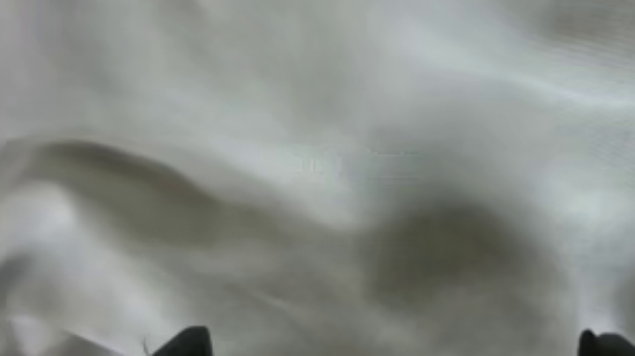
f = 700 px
**Tell me the distance between the camera and the spot seen at (374, 91).**
The depth is 0.099 metres.

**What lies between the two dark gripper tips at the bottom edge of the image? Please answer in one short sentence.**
Part of the pale, wrinkled material lies between the two dark gripper tips.

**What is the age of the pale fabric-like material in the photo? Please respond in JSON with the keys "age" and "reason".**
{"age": null, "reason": "The age of the material cannot be determined from the photo."}

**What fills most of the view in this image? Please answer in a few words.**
Pale, wrinkled, fabric-like material.

**How far back from the lens is the spot at pixel (402, 157)?**
I'd say 0.106 metres.

**is the spot at pixel (146, 331) further away than 0.061 metres from cam
Answer yes or no.**
yes

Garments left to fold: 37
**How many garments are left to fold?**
There are 37 garments left to fold.

**Can you measure the spot seen at (374, 91) to the spot at pixel (256, 89)?**
0.018 metres or so.

